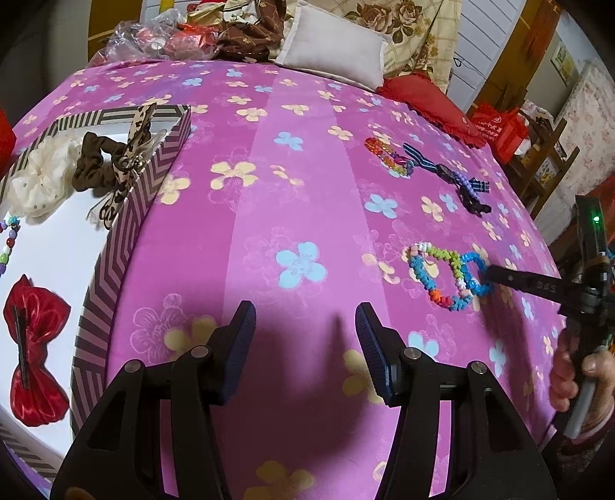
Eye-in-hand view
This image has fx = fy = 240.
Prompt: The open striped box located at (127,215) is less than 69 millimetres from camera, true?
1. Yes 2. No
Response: 2.

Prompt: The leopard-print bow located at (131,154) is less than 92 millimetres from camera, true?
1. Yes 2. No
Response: 2.

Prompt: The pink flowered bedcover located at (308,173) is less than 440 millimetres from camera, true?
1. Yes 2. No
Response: 1.

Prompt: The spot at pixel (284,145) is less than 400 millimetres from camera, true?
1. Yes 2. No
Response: 1.

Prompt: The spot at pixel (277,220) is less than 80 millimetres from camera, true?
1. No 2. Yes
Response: 1.

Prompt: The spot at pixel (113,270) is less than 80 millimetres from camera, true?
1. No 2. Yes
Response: 1.

